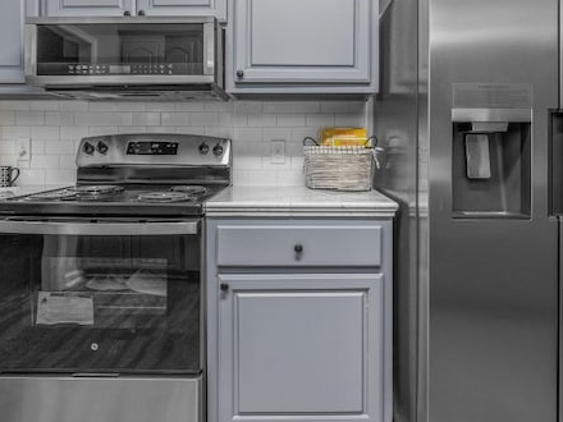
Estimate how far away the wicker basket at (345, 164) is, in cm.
200.8
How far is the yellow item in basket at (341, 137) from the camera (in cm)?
220.7
